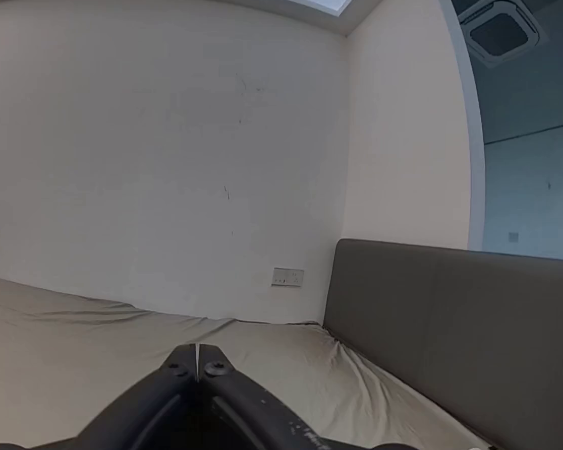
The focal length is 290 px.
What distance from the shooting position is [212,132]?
1.405 m

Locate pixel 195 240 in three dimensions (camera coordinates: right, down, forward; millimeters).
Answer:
(-424, 79, 1376)

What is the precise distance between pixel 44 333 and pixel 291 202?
1.313 meters

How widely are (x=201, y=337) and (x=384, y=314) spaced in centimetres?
77.0

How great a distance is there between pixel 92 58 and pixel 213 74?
2.299 ft

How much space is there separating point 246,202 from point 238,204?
0.041 m

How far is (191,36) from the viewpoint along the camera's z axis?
1.363 meters

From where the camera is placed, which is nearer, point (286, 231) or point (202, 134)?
point (202, 134)

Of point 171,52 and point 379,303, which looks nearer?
point 379,303

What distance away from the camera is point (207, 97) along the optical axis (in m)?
1.395

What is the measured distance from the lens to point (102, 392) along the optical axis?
0.550 metres

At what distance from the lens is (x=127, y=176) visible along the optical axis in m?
1.252

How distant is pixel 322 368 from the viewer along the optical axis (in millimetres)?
1031

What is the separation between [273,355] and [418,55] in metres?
1.465

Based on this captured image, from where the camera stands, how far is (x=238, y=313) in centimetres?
145.7

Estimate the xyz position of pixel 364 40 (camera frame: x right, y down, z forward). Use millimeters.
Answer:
(588, -1120, 1536)

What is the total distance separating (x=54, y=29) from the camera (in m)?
1.053

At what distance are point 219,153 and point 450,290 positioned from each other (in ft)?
3.918

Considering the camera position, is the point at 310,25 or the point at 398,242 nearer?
the point at 398,242

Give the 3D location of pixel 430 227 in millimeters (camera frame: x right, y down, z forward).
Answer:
(595, 10, 1065)

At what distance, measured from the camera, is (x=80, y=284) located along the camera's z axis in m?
1.163
